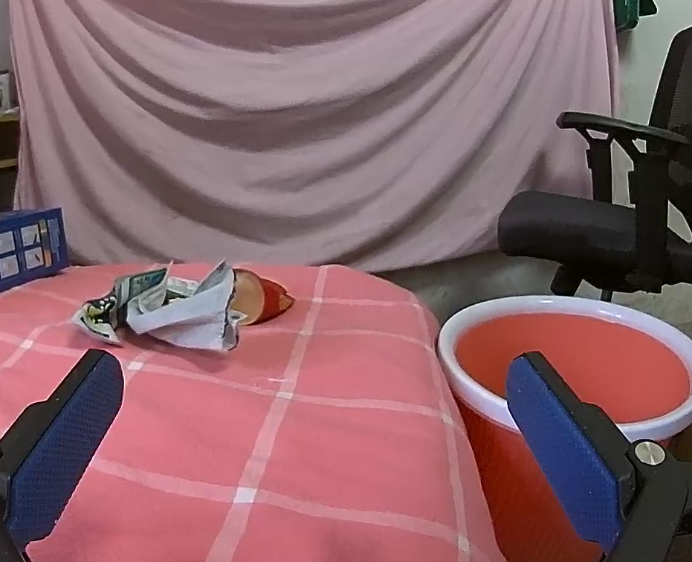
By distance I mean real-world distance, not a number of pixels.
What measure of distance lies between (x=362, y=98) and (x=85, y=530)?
1.135 m

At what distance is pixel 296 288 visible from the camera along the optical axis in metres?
0.491

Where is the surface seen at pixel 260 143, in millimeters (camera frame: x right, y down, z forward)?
(-225, -361, 1153)

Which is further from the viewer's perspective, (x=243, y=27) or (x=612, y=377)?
(x=243, y=27)

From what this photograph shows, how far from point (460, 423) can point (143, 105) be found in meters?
1.163

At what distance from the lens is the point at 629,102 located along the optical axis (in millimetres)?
1136

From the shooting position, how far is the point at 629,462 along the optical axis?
0.220ft

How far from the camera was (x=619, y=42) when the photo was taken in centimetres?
108.9

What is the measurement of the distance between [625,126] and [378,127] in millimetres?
709

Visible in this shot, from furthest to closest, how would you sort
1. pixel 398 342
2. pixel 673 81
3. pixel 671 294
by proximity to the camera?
pixel 671 294 > pixel 673 81 > pixel 398 342

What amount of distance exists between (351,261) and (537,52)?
2.599 feet

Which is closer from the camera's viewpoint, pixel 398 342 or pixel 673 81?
pixel 398 342

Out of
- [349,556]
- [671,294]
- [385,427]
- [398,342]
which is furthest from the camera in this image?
[671,294]

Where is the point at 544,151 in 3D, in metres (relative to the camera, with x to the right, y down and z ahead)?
(0.563, -0.345, 1.158)

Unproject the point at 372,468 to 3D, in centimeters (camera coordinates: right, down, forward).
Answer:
(1.4, 9.7, 22.0)

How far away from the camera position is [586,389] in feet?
1.558

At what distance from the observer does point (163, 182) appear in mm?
1151

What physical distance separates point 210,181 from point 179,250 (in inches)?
8.42

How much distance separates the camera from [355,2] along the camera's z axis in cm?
103.9

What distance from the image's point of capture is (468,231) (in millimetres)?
1235

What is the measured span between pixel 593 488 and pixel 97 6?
1.431 metres

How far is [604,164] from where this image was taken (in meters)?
1.019

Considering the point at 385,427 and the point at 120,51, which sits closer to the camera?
the point at 385,427
